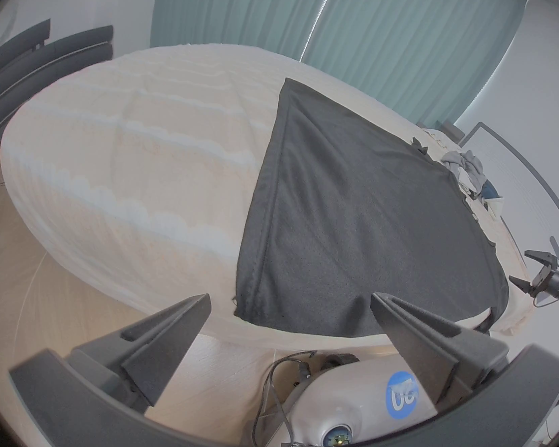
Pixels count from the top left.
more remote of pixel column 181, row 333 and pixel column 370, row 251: Pixel column 370, row 251
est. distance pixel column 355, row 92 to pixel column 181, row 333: 1149 millimetres
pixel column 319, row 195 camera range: 142 millimetres
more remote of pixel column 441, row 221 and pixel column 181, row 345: Pixel column 441, row 221
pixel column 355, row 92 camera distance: 771 millimetres
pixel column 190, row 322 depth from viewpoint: 78 millimetres
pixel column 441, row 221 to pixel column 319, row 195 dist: 237 millimetres
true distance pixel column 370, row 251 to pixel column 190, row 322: 132 millimetres
